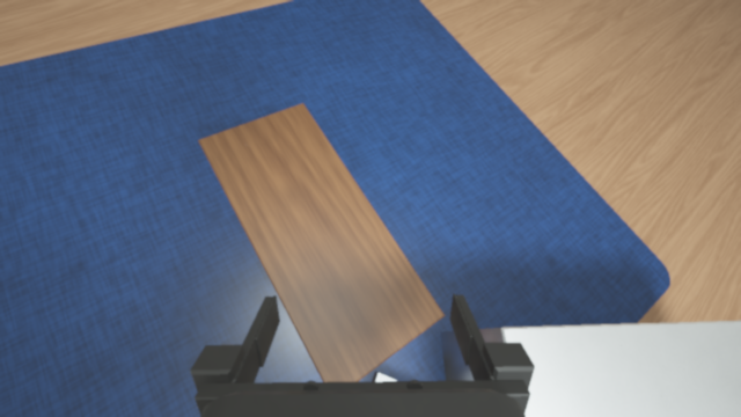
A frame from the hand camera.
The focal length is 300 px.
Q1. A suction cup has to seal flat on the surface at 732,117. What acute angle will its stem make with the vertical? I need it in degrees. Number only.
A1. 0

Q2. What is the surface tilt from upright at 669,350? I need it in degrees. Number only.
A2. 90

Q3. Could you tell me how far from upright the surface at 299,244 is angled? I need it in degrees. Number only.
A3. 90

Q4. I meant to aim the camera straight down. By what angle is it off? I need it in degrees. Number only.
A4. 25

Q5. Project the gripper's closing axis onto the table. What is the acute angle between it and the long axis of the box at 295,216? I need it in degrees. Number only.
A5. 58

